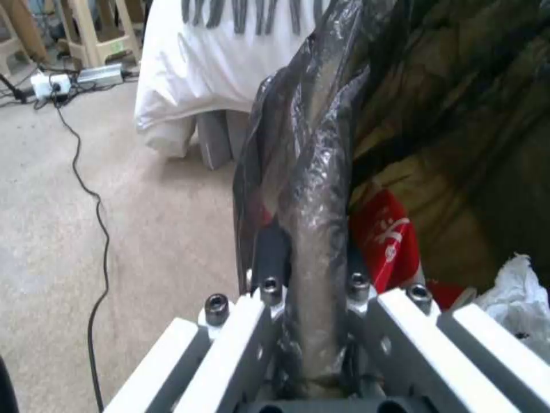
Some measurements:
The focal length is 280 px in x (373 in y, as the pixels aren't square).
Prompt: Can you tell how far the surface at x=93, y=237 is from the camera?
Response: The depth is 82.7 centimeters.

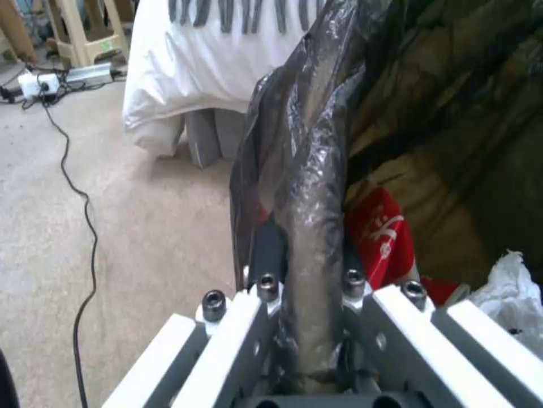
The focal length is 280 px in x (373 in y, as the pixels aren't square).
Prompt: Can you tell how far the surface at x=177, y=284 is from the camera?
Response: The depth is 69.3 centimeters.

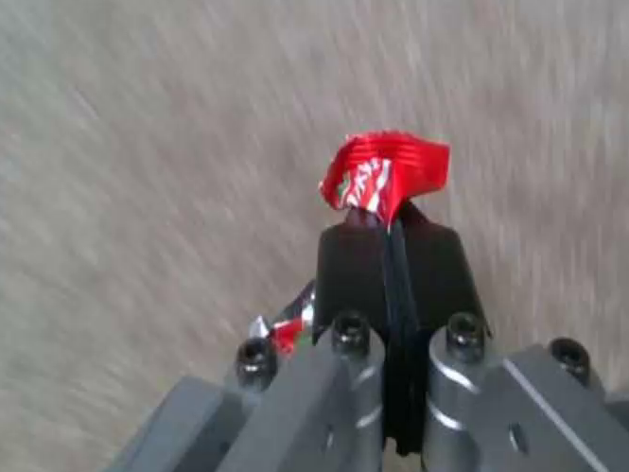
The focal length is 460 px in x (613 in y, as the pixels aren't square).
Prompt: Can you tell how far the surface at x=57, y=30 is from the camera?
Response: The depth is 17.1 centimeters.

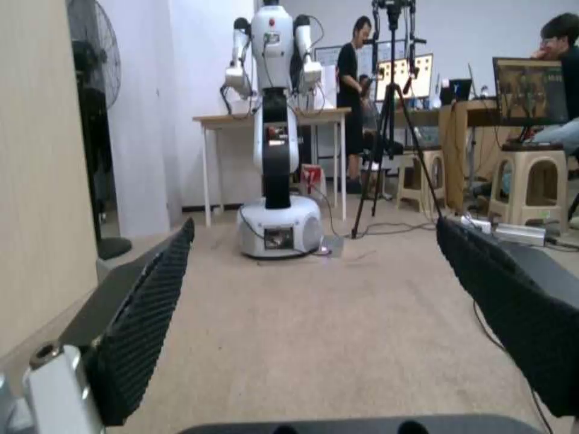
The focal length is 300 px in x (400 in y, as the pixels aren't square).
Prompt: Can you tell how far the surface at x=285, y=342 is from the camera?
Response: The depth is 104.8 centimeters.

